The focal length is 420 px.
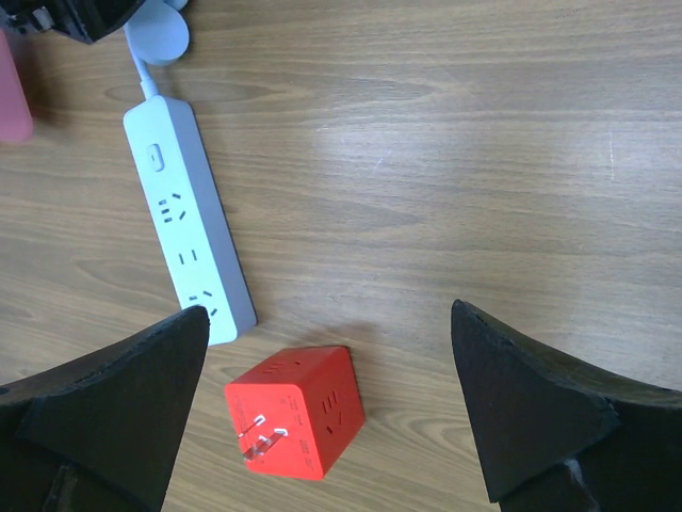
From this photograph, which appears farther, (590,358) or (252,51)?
(252,51)

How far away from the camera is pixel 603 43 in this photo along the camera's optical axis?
0.20m

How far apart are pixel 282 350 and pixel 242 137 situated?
152 mm

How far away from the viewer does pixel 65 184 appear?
0.37m

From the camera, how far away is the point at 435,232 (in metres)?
0.25

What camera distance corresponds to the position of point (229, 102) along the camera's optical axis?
0.29 meters

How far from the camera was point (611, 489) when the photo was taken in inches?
2.48

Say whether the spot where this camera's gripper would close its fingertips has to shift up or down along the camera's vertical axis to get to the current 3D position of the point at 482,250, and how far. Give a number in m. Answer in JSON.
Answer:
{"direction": "up", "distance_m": 0.024}

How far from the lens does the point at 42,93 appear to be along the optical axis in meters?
0.36

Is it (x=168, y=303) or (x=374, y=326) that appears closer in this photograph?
(x=374, y=326)

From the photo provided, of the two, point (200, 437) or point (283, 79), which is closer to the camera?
point (283, 79)

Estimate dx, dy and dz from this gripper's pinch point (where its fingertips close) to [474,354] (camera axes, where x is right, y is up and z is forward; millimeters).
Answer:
(43, -9, -27)

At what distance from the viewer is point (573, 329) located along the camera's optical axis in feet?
0.74

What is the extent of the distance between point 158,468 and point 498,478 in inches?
3.45

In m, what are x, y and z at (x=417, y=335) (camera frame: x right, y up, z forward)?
(0.046, -0.048, 0.263)

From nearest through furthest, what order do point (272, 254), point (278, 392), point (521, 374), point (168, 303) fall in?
point (521, 374)
point (278, 392)
point (272, 254)
point (168, 303)

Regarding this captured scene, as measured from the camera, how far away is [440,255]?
24.7cm

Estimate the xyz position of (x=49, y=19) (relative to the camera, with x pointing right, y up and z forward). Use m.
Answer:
(-0.143, 0.116, 0.203)

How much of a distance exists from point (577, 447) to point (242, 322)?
251mm

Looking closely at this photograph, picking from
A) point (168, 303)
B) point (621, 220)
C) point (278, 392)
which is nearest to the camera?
point (621, 220)

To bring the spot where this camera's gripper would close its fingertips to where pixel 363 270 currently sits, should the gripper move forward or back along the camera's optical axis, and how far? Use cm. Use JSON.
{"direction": "forward", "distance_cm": 12.0}

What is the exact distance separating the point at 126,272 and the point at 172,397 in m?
0.28

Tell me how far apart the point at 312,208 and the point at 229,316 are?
9.3cm

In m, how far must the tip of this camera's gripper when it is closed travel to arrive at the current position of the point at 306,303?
0.14

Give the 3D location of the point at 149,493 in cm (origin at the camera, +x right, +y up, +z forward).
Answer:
(-4.9, -5.9, 10.5)

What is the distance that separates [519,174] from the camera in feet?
0.73

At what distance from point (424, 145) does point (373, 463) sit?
0.711ft
